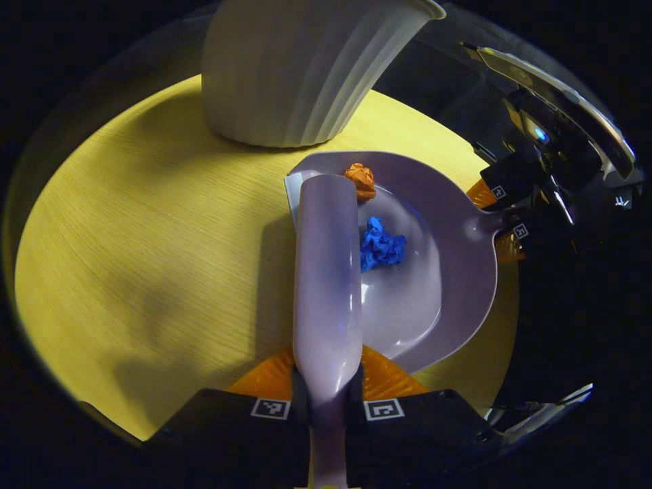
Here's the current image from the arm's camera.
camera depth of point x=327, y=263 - 12 cm.
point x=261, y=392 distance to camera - 8 cm.
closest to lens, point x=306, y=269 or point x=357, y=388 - Point x=357, y=388.
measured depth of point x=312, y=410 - 8 cm.
